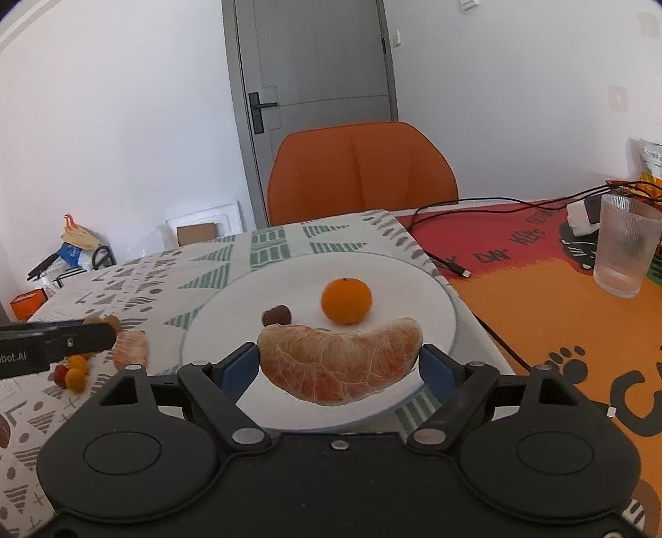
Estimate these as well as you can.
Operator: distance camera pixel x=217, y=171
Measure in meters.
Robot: 1.547m
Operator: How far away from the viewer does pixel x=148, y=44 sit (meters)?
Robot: 1.113m
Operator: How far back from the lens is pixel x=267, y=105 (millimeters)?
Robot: 1431mm
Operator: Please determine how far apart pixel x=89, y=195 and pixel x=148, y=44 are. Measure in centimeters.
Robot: 98.0cm
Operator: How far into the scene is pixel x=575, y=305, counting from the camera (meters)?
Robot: 0.249m
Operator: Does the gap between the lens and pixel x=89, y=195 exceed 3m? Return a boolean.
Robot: false
